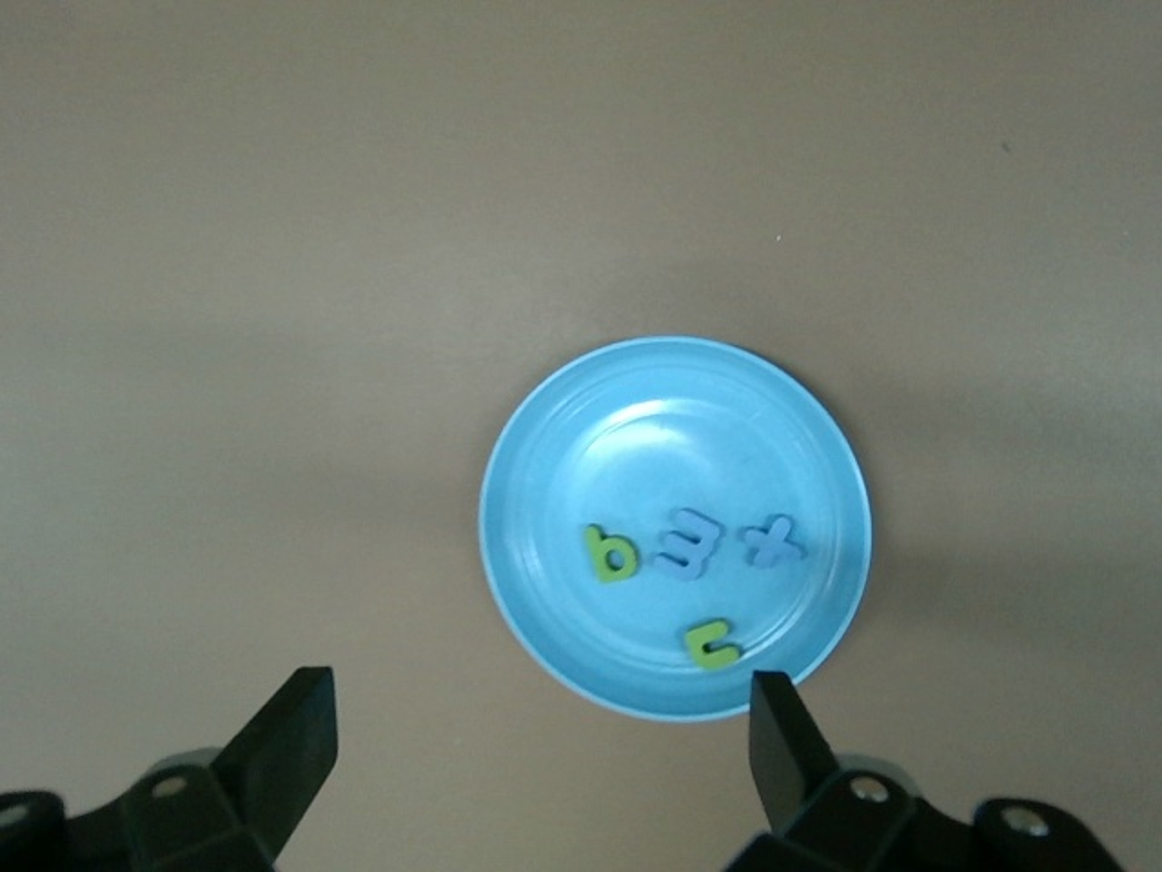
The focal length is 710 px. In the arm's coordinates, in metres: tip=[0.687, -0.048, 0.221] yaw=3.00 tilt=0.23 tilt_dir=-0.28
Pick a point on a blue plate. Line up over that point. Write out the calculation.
Blue plate: at (676, 516)
Spot straight below the gripper: (660, 535)
Error right in the picture ≈ 0.009 m
Error up in the picture ≈ 0.011 m
Picture right, in the arm's axes = (cos(yaw), sin(yaw)) = (cos(3.00), sin(3.00)) = (-0.990, 0.141)
Picture up, in the arm's axes = (-sin(yaw), cos(yaw)) = (-0.141, -0.990)
Move = error right · picture right + error up · picture up = 0.009 · (-0.990, 0.141) + 0.011 · (-0.141, -0.990) = (-0.010, -0.010) m
Goal = tip + move = (0.687, -0.048) + (-0.010, -0.010) = (0.677, -0.058) m
Length of the move = √((-0.010)² + (-0.010)²) = 0.014 m
Lined up before moving (within 0.02 m)? 0.014 < 0.02, so yes
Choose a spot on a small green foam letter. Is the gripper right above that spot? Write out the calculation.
Small green foam letter: at (610, 553)
Spot straight below the gripper: (660, 535)
Error right in the picture ≈ -0.027 m
Error up in the picture ≈ -0.011 m
Picture right, in the arm's axes = (cos(yaw), sin(yaw)) = (cos(3.00), sin(3.00)) = (-0.990, 0.141)
Picture up, in the arm's axes = (-sin(yaw), cos(yaw)) = (-0.141, -0.990)
Move = error right · picture right + error up · picture up = -0.027 · (-0.990, 0.141) + (-0.011) · (-0.141, -0.990) = (0.028, 0.007) m
Goal = tip + move = (0.687, -0.048) + (0.028, 0.007) = (0.715, -0.041) m
Length of the move = √(0.028² + 0.007²) = 0.029 m
Lined up (within 0.02 m)? 0.029 ≥ 0.02, so no
